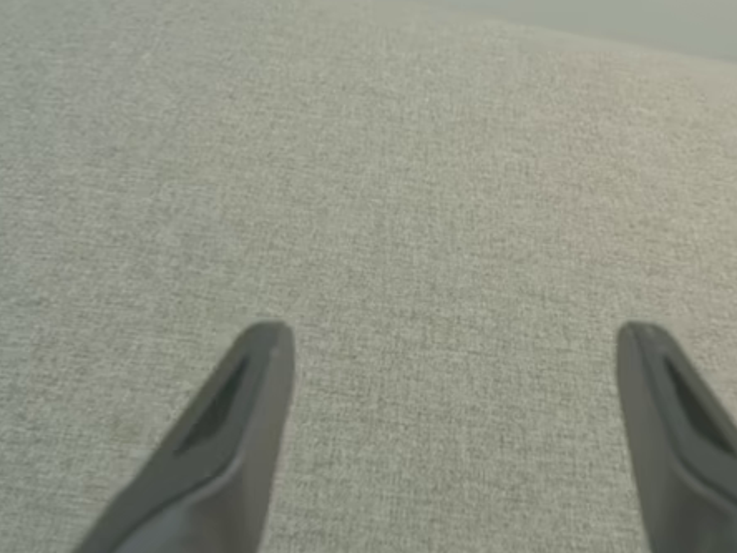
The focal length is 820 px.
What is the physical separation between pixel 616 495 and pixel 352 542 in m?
0.070

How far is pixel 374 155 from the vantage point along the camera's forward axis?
307mm

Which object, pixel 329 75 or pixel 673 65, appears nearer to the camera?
pixel 329 75

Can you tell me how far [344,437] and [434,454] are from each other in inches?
0.93

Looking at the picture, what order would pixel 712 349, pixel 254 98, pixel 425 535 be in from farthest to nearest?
pixel 254 98 > pixel 712 349 > pixel 425 535

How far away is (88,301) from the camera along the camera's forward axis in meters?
0.236

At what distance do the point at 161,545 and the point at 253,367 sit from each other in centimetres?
2.6

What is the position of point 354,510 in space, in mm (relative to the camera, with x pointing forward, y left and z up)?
(195, 3, -57)

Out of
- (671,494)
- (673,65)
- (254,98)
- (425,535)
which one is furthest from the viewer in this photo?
(673,65)

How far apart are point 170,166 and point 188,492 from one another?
0.226m

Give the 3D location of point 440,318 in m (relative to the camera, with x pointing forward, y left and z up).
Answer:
(0.244, -0.022, -0.013)

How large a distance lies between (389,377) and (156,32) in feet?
0.753

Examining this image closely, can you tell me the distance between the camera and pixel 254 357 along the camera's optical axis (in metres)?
0.096

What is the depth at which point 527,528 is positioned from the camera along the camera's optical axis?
0.642 ft

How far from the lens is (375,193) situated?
28.8 centimetres

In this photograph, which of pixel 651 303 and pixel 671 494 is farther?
pixel 651 303

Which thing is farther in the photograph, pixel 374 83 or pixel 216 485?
pixel 374 83

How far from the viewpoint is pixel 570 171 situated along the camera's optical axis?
0.312 metres

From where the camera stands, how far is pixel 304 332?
23.4 centimetres

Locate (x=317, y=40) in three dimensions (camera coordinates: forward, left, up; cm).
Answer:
(38.4, 2.3, 11.0)

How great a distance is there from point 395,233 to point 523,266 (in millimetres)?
44

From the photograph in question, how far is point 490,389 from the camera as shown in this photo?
0.225 metres

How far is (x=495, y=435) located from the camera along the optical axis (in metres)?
0.214
